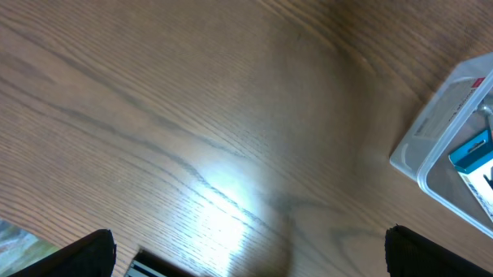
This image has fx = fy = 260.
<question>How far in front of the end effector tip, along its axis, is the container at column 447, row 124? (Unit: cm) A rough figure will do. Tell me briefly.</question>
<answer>It's 18 cm.</answer>
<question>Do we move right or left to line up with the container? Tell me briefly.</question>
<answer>Right, as far as I can tell.</answer>
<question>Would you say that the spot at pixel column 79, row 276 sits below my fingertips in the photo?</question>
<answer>Yes.</answer>
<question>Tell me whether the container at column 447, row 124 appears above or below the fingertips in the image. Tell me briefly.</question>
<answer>In the image, the container at column 447, row 124 is above the fingertips.</answer>
